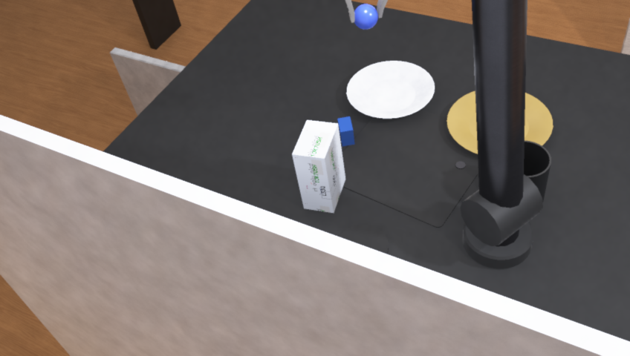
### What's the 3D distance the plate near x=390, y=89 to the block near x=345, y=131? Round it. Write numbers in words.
Twenty centimetres.

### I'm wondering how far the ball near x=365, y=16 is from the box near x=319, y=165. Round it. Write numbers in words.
Twenty-seven centimetres.

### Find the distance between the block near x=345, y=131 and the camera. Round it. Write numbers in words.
One hundred thirty-six centimetres.

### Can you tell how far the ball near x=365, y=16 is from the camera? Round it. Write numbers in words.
One hundred twelve centimetres.

